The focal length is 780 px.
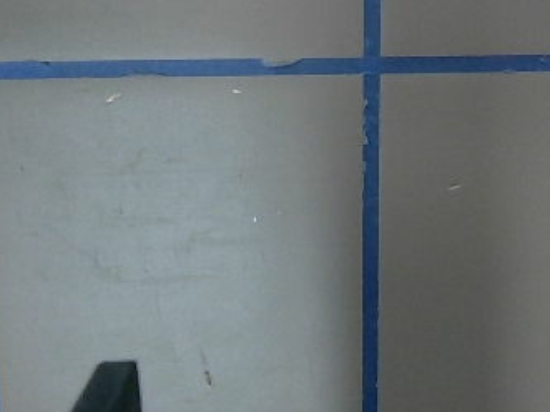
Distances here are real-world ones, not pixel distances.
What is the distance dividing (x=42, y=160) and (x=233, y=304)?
14.3 cm

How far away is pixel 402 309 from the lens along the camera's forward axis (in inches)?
18.83

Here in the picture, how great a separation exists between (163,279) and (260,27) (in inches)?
6.40

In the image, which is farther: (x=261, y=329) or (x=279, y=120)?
(x=261, y=329)

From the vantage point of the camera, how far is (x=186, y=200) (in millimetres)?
468

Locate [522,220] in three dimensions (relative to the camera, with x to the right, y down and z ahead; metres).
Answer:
(0.150, 0.009, 0.463)

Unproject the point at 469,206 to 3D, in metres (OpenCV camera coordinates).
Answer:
(0.117, 0.001, 0.463)

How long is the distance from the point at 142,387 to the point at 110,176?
0.444ft

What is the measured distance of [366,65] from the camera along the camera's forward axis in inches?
17.55

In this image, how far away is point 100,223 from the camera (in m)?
0.473

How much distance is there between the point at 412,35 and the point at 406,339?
0.610 ft

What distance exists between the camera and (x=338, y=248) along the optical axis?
47.1 centimetres

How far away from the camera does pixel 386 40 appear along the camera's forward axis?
0.443 meters

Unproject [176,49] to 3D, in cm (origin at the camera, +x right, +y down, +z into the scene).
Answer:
(-5.6, -9.0, 44.8)

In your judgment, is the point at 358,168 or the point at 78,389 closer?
the point at 358,168

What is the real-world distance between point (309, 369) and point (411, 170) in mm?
140

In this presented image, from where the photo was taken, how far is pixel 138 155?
18.21 inches

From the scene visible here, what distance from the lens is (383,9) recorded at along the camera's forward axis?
0.439m

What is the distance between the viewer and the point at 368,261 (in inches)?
18.59

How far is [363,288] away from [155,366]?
0.138 metres

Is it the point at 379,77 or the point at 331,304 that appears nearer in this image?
the point at 379,77
